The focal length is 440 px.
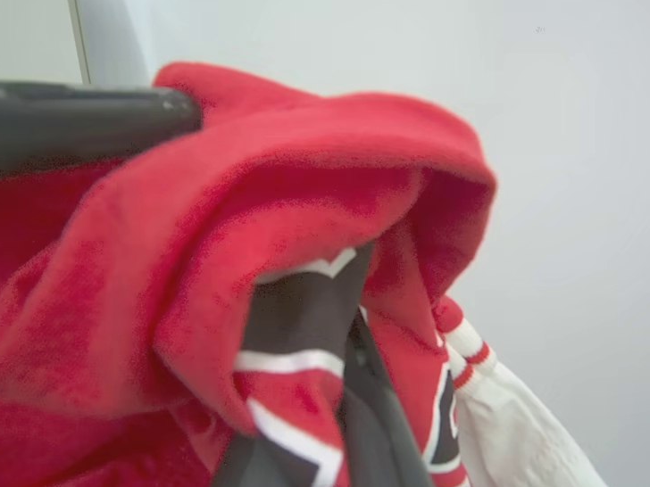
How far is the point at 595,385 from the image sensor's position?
500mm

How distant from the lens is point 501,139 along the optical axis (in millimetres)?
486

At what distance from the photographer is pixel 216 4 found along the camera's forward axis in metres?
0.693

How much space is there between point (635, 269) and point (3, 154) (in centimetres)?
52.2

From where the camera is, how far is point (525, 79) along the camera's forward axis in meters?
0.452

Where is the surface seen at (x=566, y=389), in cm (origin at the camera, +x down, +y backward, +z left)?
(18.1, -52.5, -30.0)

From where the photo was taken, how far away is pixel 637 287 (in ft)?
1.450

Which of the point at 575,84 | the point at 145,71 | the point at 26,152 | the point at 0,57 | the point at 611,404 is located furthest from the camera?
the point at 145,71

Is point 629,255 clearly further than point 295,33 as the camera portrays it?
No

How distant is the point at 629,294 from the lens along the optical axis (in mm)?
448

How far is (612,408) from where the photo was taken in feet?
1.624

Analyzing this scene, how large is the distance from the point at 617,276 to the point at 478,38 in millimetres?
289

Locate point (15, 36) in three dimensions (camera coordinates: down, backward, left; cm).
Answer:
(-28.6, -61.9, 42.6)

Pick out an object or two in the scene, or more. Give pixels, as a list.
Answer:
- jersey [297, 177]

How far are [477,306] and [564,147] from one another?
221 millimetres

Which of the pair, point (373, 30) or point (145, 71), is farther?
point (145, 71)

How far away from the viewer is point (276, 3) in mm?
622

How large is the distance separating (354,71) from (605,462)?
1.931 feet
